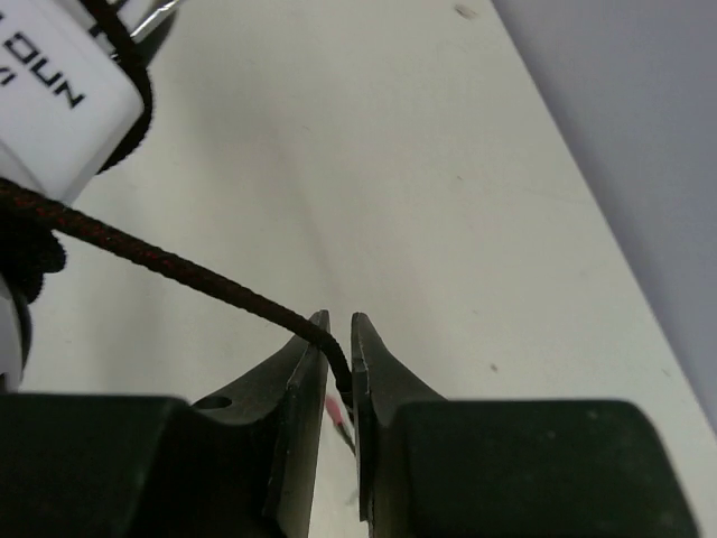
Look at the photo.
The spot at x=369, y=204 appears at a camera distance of 44.4 cm.
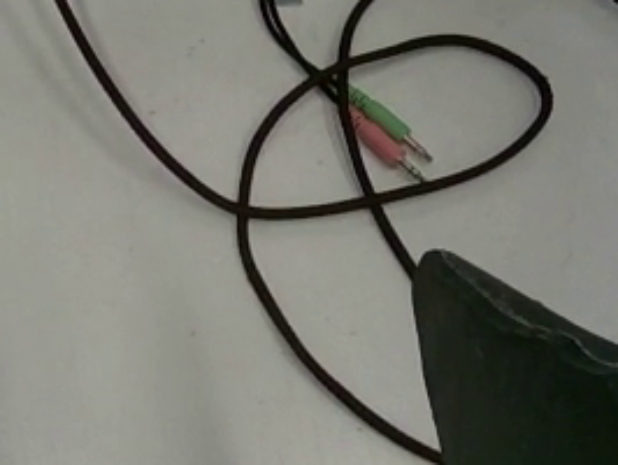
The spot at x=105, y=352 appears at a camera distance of 32.8 cm.
